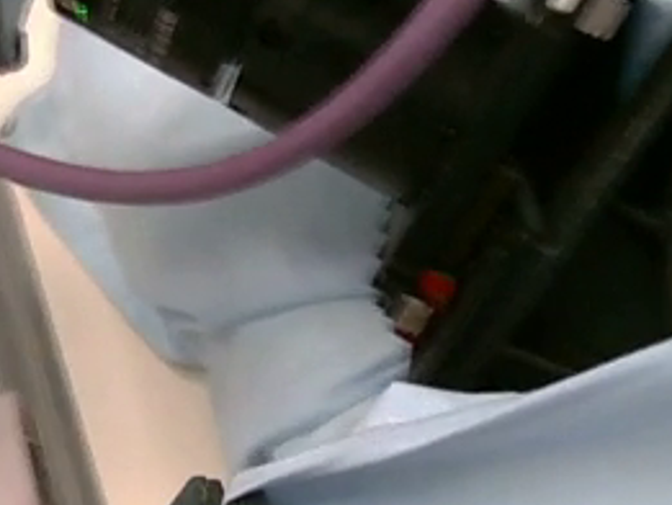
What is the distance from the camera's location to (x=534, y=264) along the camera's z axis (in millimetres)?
219

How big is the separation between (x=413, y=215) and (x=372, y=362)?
91 millimetres

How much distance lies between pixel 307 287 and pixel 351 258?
1.9 centimetres

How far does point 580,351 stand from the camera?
0.242 m

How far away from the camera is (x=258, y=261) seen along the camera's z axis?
0.374 meters

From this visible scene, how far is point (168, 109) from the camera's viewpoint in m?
0.440

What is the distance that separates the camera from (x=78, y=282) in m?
0.569

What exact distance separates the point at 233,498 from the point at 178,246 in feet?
0.911

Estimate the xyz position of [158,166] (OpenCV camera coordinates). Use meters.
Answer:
(-0.076, -0.036, 0.436)

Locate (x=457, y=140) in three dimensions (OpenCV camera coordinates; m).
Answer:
(0.028, -0.025, 0.243)

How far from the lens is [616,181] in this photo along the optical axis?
0.702 feet

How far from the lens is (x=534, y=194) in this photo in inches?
9.26

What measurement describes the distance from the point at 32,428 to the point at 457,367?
0.375 meters

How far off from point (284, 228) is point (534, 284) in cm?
16.3

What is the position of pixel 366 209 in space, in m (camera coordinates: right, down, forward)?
(0.010, -0.014, 0.357)

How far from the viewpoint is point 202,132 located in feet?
1.396

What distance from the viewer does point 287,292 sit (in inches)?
14.40
